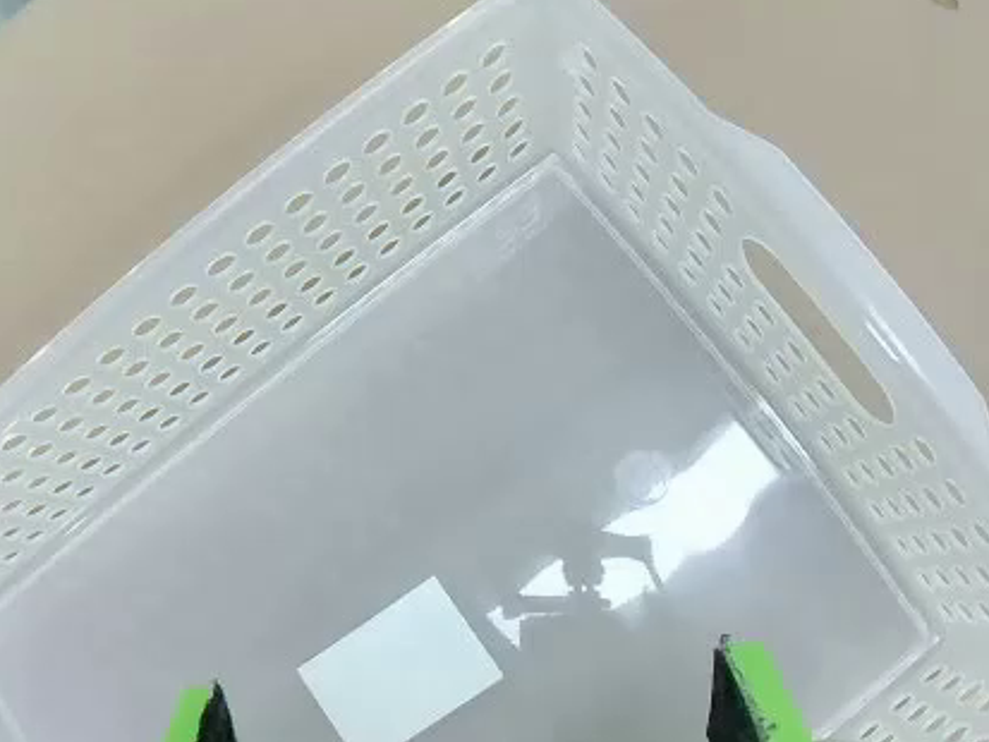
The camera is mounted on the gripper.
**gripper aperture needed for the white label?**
5 cm.

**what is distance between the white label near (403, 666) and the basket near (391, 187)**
14 cm.

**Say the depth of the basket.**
24 cm.

